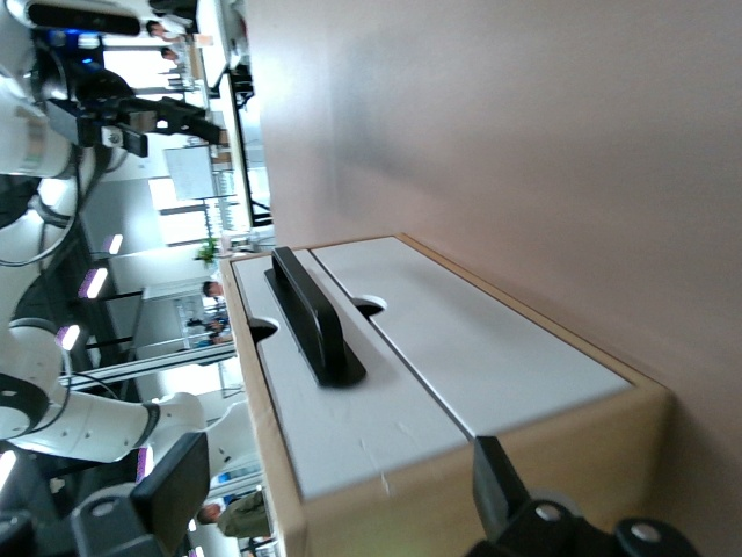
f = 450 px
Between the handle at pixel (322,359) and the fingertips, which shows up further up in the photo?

the handle at pixel (322,359)

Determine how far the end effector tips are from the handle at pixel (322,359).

~9.1 cm

